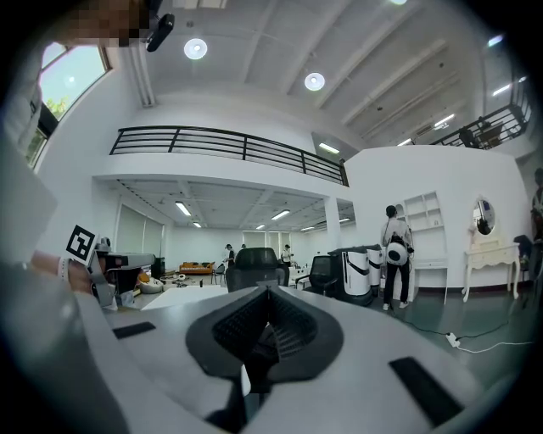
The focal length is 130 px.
How far off is the point at [198, 276] from the point at [359, 115], in feet? Format: JSON

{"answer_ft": 33}

What's the distance from my viewpoint to the point at [198, 276], in feet? Format: JSON

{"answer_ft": 18}

Determine the distance from the point at [327, 169] to the point at [174, 238]. In feet, please. Format: JSON

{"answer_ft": 24}

How far into the scene is the point at [310, 235], counting from the camera, in feet? Format: JSON

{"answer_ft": 24}

Which one is closer to the lens, the point at [359, 115] or the point at [174, 238], in this image? Format: JSON

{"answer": "point at [359, 115]"}

Please report the distance between the lens and the point at [175, 205]. In feet, please. Format: JSON

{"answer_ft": 12}

From where this photo was taken, how far away is the point at [315, 222], in feet? Format: JSON

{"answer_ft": 21}

